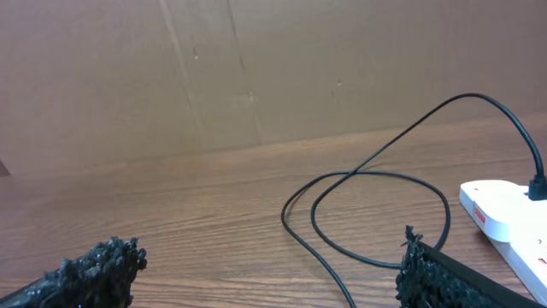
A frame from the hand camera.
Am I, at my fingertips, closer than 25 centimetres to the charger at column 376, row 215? No
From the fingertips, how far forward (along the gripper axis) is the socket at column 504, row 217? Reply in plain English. Something like 13.7 centimetres.
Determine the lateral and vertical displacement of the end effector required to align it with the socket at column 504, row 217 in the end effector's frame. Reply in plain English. Go 21.6 centimetres right and 8.9 centimetres down.
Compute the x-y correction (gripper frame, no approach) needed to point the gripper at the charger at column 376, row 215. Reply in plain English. Move 13.8 centimetres right and 15.6 centimetres down.
